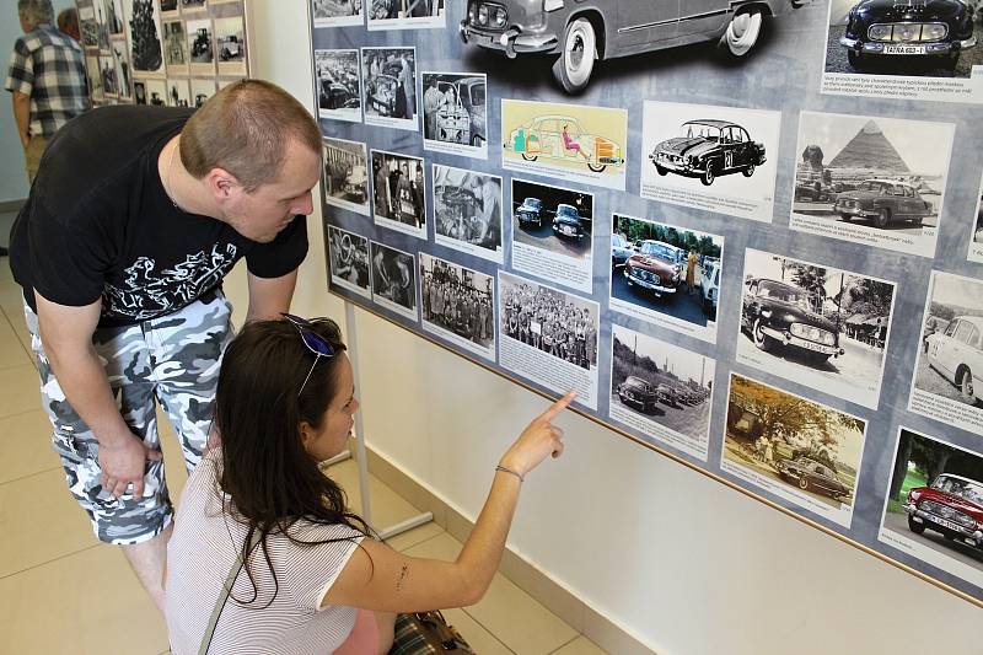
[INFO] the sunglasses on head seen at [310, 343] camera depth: 2.08 m
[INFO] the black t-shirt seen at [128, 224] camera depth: 2.41 m
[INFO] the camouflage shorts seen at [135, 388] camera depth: 2.77 m
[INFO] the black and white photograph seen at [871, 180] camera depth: 1.87 m
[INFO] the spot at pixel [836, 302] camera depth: 1.95 m
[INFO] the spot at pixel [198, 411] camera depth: 2.84 m
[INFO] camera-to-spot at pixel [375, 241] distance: 2.88 m
